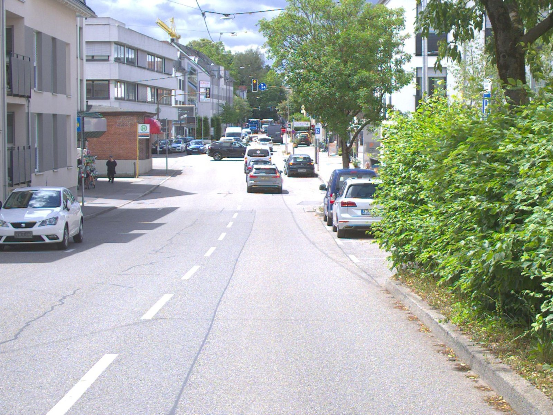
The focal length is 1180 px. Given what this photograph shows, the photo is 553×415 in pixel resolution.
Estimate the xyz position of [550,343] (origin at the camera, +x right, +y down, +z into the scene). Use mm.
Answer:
(1982, 978, 8555)

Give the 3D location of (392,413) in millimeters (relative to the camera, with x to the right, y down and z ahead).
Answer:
(780, 1369, 7939)

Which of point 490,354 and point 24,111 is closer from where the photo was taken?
point 490,354

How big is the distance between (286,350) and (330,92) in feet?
105

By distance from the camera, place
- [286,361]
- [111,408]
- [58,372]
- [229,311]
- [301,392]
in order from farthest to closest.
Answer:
[229,311] → [286,361] → [58,372] → [301,392] → [111,408]

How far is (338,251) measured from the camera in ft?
86.5

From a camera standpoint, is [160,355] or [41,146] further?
[41,146]

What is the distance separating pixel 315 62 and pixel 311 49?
2.32 ft

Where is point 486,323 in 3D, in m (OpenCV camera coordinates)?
(1.95, 1.07, 11.01)

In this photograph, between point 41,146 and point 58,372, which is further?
point 41,146

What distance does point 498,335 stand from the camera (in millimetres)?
10032

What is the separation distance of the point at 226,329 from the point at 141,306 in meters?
2.52

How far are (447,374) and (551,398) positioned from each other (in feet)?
6.45

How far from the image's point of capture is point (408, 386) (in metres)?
8.87

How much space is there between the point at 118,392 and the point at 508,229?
336 centimetres

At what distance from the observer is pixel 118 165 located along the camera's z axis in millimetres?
69335

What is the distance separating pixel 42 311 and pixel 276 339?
3.53 meters

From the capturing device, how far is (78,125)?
49.2 metres

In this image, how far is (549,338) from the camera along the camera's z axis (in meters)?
8.52

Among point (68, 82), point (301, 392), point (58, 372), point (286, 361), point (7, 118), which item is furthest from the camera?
point (68, 82)

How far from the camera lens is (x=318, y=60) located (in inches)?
1691

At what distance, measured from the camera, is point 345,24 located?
4529 cm

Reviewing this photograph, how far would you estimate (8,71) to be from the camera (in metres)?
36.5
